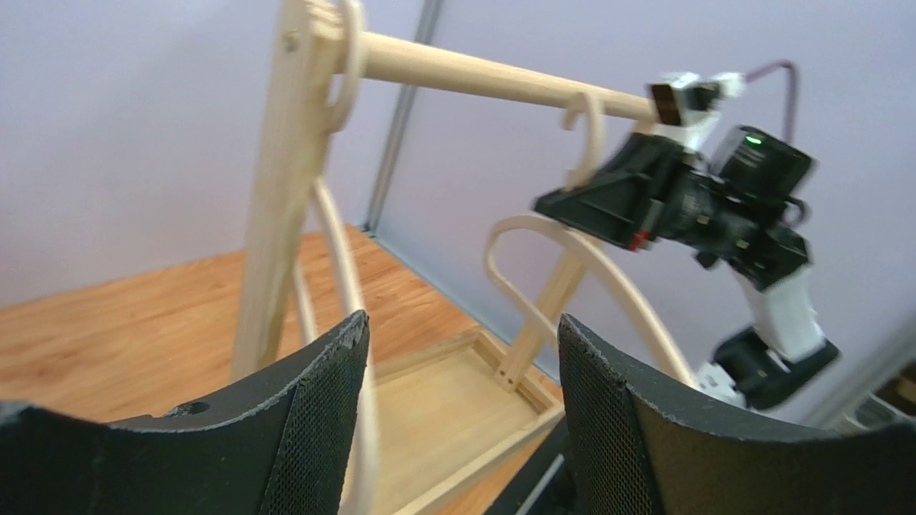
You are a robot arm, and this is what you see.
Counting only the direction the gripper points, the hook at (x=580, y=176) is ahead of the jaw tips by 21.8cm.
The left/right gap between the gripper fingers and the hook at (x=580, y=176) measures 9.4cm right.
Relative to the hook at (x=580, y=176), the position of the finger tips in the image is lower.
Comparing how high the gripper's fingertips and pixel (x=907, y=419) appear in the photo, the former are higher.
